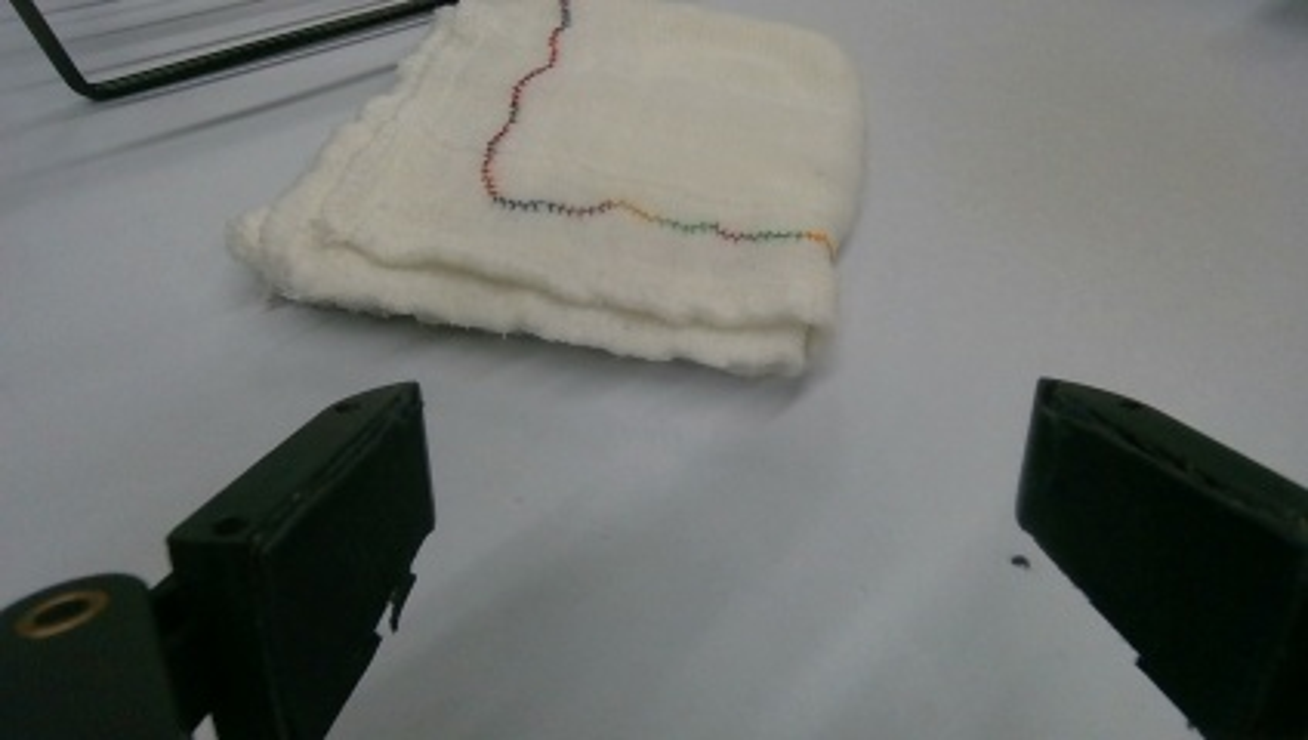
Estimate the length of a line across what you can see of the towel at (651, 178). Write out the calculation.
True size: about 13.6 cm
Edge pixels: (345, 127), (853, 212)
Apparent size = sqrt((853 - 345)^2 + (212 - 127)^2) = 515 px
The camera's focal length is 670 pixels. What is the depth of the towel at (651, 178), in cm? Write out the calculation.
Depth = focal length * true size / apparent size = 670 * 13.6 / 515 = 17.7 cm
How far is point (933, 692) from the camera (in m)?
0.12
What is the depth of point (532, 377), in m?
0.15
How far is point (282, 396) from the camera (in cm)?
13.9
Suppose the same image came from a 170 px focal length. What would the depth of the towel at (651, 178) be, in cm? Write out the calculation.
Depth = focal length * true size / apparent size = 170 * 13.6 / 515 = 4.5 cm
